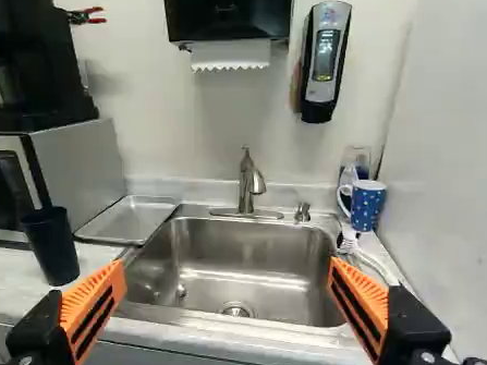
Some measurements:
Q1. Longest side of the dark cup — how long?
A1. 7.1 inches

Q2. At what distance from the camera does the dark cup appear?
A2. 21.1 inches

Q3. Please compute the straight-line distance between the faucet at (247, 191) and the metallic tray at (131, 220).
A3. 16.0 inches

